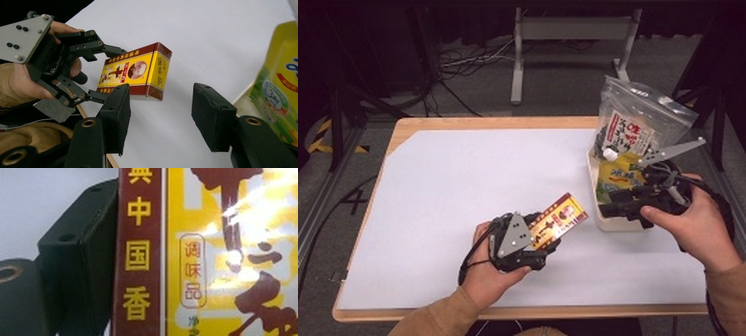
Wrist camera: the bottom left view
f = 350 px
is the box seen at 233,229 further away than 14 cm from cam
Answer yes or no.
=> No.
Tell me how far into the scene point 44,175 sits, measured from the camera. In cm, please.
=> About 36.0 cm.
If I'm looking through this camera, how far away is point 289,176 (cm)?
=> About 7.5 cm.
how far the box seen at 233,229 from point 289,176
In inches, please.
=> About 0.7 in.
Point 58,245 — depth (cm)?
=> About 6.6 cm.
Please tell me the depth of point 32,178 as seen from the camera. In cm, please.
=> About 36.0 cm.
